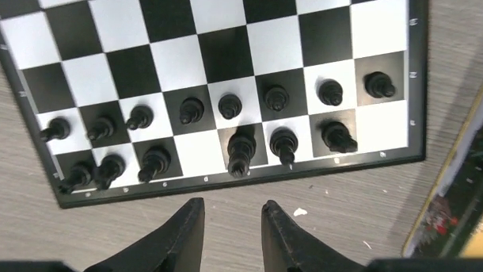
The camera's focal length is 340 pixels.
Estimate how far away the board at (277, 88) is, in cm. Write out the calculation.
Real size ≈ 28.0 cm
Endpoints: (12, 88), (426, 88)
Apparent size = 426 - 12 = 414 px
Distance from the camera = focal length × real size / apparent size = 340 × 28.0 / 414 = 23.0 cm
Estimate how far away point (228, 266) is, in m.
0.304
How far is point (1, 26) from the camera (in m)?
0.222
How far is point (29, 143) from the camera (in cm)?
27.1
